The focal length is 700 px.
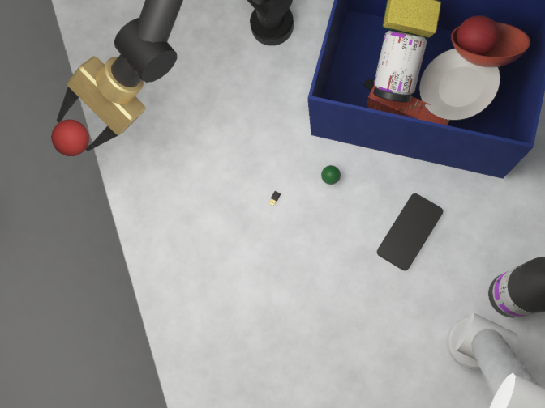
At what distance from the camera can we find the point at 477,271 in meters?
1.403

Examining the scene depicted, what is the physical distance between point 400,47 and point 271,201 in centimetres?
40.4

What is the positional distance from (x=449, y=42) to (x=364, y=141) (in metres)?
0.296

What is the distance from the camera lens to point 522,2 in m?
1.334

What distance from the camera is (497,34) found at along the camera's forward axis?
4.250 feet

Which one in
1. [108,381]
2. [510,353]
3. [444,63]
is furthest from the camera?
[108,381]

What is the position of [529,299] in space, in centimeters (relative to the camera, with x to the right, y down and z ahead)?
(41.6, 15.5, 115.3)

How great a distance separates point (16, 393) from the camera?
7.766ft

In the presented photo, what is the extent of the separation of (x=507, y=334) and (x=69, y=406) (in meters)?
1.626

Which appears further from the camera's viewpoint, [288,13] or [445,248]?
[288,13]

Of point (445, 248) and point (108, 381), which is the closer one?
point (445, 248)

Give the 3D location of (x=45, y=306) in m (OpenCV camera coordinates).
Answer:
(-0.786, 0.356, 2.422)

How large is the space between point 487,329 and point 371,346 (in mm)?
254

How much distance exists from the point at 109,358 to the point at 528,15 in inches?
66.59

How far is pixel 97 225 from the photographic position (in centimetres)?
246.8

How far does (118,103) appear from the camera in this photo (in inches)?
47.53

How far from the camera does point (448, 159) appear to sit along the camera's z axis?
1.411 m

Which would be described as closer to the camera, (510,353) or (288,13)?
(510,353)

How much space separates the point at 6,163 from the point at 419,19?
1.759 m

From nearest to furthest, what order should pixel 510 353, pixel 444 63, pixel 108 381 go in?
pixel 510 353 < pixel 444 63 < pixel 108 381

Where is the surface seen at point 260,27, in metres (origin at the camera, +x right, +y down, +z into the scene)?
(-0.025, -0.379, 1.514)

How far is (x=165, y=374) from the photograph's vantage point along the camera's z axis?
141.0cm

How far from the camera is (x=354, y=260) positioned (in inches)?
56.20
